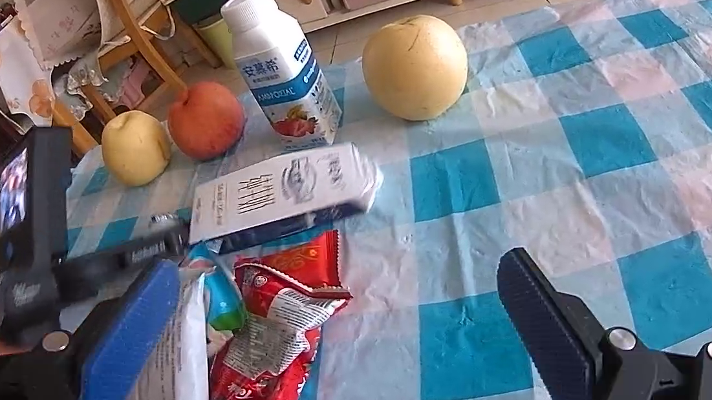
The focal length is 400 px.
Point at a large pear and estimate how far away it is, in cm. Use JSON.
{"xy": [415, 67], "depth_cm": 26.4}
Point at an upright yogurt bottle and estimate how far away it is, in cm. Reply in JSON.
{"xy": [279, 66], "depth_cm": 28.1}
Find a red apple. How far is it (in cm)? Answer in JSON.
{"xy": [206, 121], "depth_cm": 35.4}
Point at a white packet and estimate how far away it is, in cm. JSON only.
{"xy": [176, 376], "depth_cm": 17.7}
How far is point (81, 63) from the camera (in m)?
1.330
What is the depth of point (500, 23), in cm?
35.7
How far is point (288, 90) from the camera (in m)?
0.295
